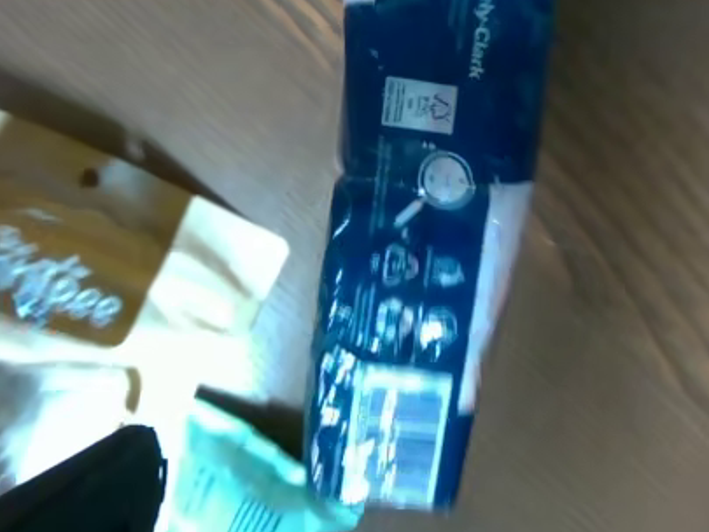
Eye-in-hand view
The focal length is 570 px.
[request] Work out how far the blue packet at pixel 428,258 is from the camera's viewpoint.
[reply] 0.173 m
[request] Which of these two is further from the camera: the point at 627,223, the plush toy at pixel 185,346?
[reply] plush toy not found
